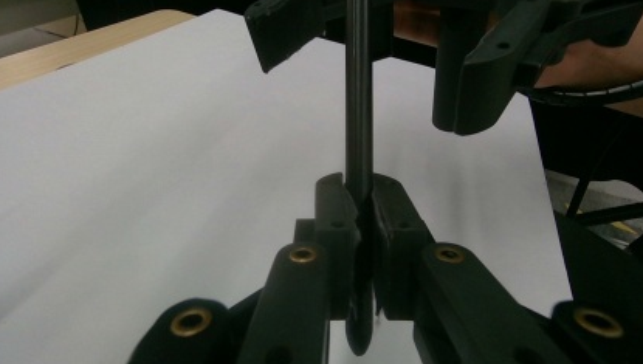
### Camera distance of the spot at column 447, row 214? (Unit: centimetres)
27

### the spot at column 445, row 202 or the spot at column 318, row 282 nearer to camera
spot at column 318, row 282

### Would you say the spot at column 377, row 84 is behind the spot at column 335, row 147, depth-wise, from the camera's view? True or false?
true

